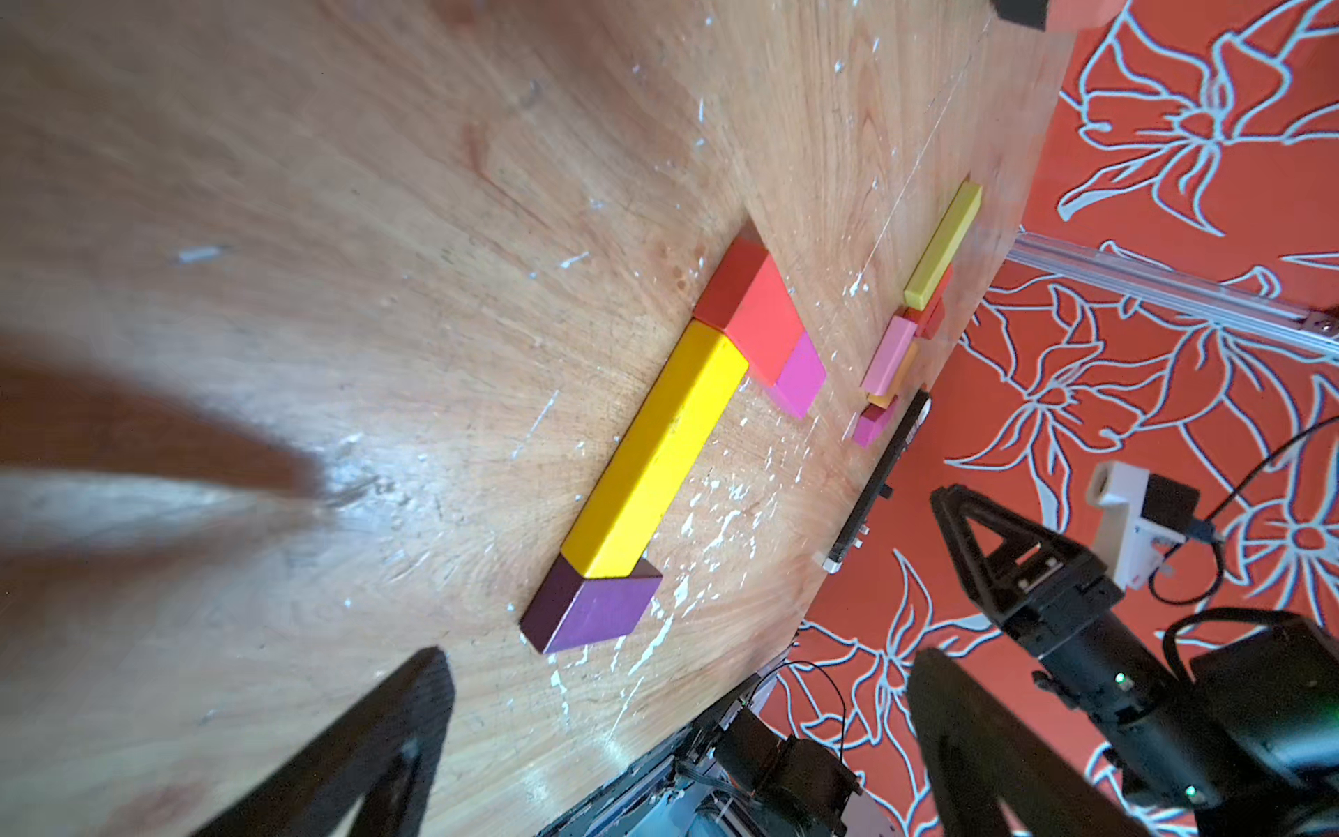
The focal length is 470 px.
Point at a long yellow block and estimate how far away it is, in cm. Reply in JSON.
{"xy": [699, 379], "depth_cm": 15.9}
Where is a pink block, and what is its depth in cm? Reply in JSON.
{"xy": [802, 379], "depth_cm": 22.9}
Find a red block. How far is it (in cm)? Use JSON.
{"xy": [746, 306], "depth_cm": 16.0}
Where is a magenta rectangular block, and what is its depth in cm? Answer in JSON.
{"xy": [579, 612], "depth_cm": 16.3}
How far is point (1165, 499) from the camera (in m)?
0.32
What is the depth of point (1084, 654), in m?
0.30
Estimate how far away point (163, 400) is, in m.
0.07
